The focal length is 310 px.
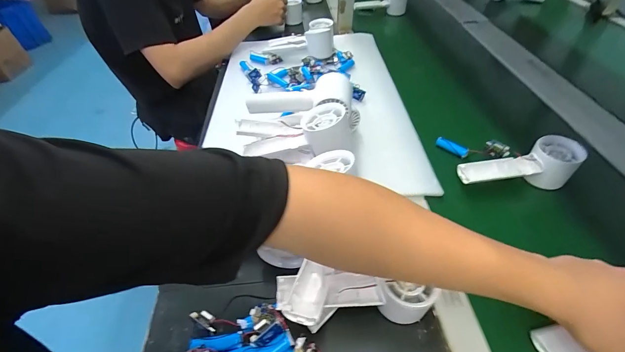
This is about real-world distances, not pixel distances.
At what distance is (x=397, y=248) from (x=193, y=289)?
0.24 m

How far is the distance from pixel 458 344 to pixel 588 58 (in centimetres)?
116.7

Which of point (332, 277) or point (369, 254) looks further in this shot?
point (332, 277)

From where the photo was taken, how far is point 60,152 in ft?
0.56

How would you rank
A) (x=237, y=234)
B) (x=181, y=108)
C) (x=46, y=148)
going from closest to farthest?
(x=46, y=148) < (x=237, y=234) < (x=181, y=108)

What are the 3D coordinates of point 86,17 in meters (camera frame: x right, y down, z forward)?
(-0.516, -0.363, 0.700)

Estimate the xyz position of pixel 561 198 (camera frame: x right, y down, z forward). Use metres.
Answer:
(0.358, 0.033, 0.440)

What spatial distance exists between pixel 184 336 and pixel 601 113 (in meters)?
0.79

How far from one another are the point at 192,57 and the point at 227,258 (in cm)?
62.7

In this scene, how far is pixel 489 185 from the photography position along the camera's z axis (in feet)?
1.55

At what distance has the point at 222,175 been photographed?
210 millimetres

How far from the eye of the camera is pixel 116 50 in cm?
72.4

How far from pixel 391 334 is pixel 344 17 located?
801 mm

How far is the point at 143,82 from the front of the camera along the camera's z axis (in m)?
0.78

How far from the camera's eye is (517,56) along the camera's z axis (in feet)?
2.37

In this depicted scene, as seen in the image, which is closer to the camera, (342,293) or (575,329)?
(575,329)

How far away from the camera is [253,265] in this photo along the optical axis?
36.3cm

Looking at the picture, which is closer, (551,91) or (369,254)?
(369,254)

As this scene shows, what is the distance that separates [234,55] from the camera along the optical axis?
732mm

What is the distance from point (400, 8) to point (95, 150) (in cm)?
100.2

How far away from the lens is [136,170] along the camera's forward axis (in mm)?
181

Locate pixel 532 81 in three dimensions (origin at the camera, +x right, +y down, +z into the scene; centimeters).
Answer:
(50.4, -21.6, 70.1)

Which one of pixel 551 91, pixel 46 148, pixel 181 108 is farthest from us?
pixel 181 108
